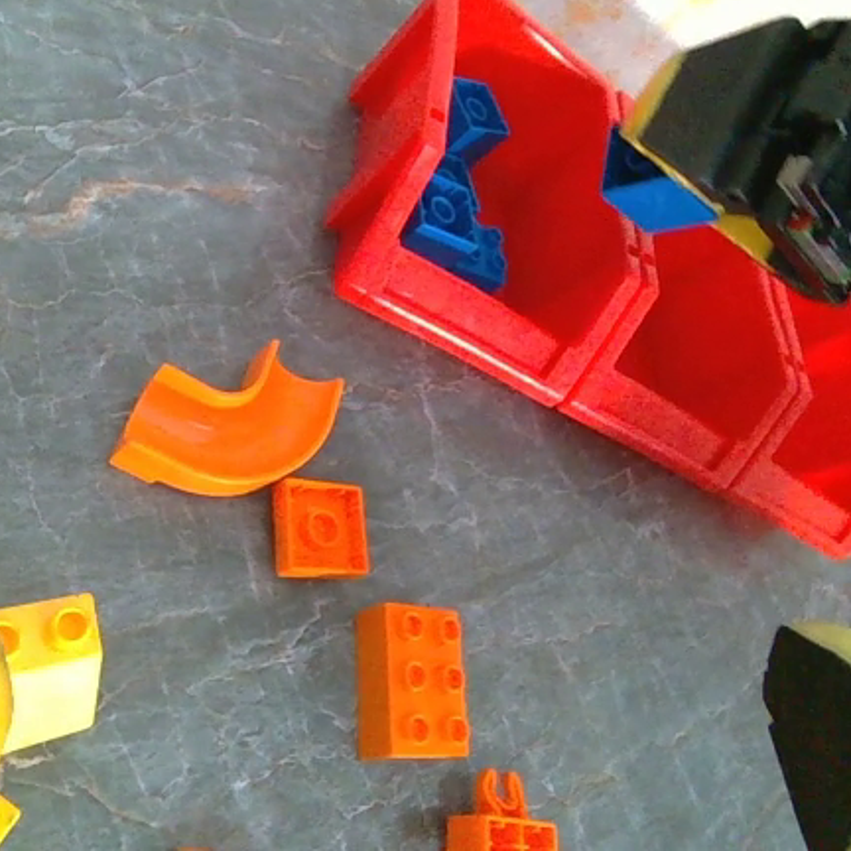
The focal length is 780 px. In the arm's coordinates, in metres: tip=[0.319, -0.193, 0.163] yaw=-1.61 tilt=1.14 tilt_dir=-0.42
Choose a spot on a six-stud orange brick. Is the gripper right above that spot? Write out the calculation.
Six-stud orange brick: pixel (410, 674)
Going straight down, the gripper lands at: (23, 766)
Gap right in the picture ≈ 0.110 m
Gap up in the picture ≈ 0.031 m
Picture right, in the arm's axes = (cos(yaw), sin(yaw)) = (cos(-1.61), sin(-1.61)) = (-0.039, -0.999)
Picture up, in the arm's axes = (-sin(yaw), cos(yaw)) = (0.999, -0.039)
Move = gap right · picture right + gap up · picture up = 0.110 · (-0.039, -0.999) + 0.031 · (0.999, -0.039) = (0.027, -0.111) m
New position = tip + move = (0.319, -0.193) + (0.027, -0.111) = (0.346, -0.304) m
Distance to move = √(0.027² + (-0.111)²) = 0.114 m
Lined up (within 0.02 m)? 0.114 ≥ 0.02, so no
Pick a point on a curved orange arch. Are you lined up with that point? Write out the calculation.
Curved orange arch: pixel (199, 438)
Going straight down, the gripper lands at: (23, 766)
Gap right in the picture ≈ 0.030 m
Gap up in the picture ≈ 0.096 m
Picture right, in the arm's axes = (cos(yaw), sin(yaw)) = (cos(-1.61), sin(-1.61)) = (-0.039, -0.999)
Picture up, in the arm's axes = (-sin(yaw), cos(yaw)) = (0.999, -0.039)
Move = gap right · picture right + gap up · picture up = 0.030 · (-0.039, -0.999) + 0.096 · (0.999, -0.039) = (0.095, -0.034) m
New position = tip + move = (0.319, -0.193) + (0.095, -0.034) = (0.414, -0.227) m
Distance to move = √(0.095² + (-0.034)²) = 0.101 m
Lined up (within 0.02 m)? 0.101 ≥ 0.02, so no
